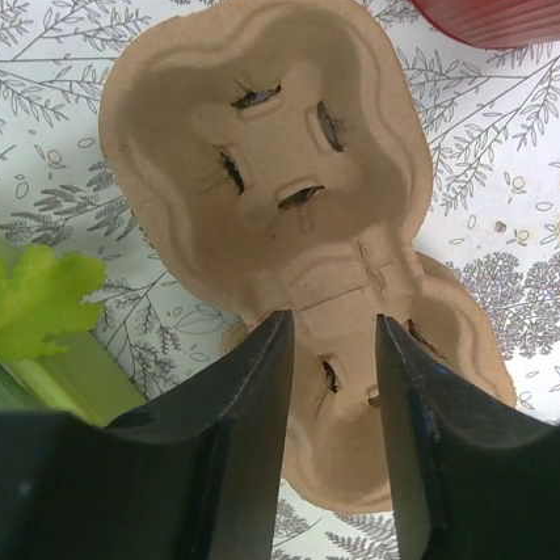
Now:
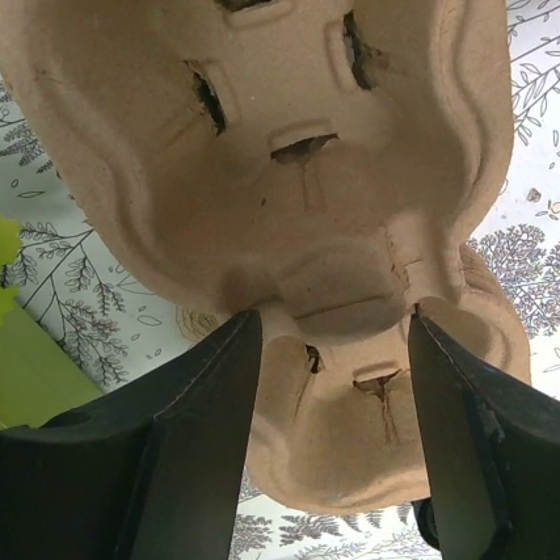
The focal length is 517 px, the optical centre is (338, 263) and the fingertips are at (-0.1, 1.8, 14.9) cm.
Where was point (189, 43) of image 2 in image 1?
[216, 133]
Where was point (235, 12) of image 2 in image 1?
[244, 109]
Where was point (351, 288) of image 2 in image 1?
[334, 284]
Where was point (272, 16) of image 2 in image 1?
[268, 109]
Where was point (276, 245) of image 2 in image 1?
[281, 259]
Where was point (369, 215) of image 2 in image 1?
[345, 229]
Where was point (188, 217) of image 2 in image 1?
[217, 244]
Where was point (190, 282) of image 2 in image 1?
[221, 287]
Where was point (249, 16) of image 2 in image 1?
[253, 111]
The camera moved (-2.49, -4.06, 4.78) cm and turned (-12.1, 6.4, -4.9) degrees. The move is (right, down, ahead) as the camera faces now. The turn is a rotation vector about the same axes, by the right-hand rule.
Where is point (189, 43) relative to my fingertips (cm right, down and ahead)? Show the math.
In image 1: (216, 133)
Lens distortion: small
With the camera's turn undone = (216, 133) rotated by (12.1, -6.4, 4.9) degrees = (158, -13)
Shift in y = -13 − 43 = -56 px
Pixels from centre = -13 − 263 = -276 px
Depth = (focal length × move down − pixels from centre × move ahead) / shift = (517 × (-4.06) − (-276) × 4.78) / (-56) = (-2099.02 − (-1319.28)) / (-56) = -779.74 / (-56) = 13.9 cm
Right of the camera = (x − centre x) × depth / focal length = (189 − 338) × 13.9 / 517 = -4.0 cm
Down from the camera = (y − centre y) × depth / focal length = (43 − 263) × 13.9 / 517 = -5.9 cm
From the fingertips = (right, down, depth) − fingertips = (-4.0, -5.9, 13.9) − (-0.1, 1.8, 14.9) = (-3.9, -7.7, -1.0) cm
Between the fingers? no
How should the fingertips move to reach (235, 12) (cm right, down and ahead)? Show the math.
In image 1: (244, 109)
Lens distortion: small
With the camera's turn undone = (244, 109) rotated by (12.1, -6.4, 4.9) degrees = (191, -38)
Shift in y = -38 − 12 = -50 px
Pixels from centre = -38 − 263 = -301 px
Depth = (focal length × move down − pixels from centre × move ahead) / shift = (517 × (-4.06) − (-301) × 4.78) / (-50) = (-2099.02 − (-1438.78)) / (-50) = -660.24 / (-50) = 13.2 cm
Right of the camera = (x − centre x) × depth / focal length = (235 − 338) × 13.2 / 517 = -2.6 cm
Down from the camera = (y − centre y) × depth / focal length = (12 − 263) × 13.2 / 517 = -6.4 cm
From the fingertips = (right, down, depth) − fingertips = (-2.6, -6.4, 13.2) − (-0.1, 1.8, 14.9) = (-2.5, -8.2, -1.7) cm
Between the fingers? no
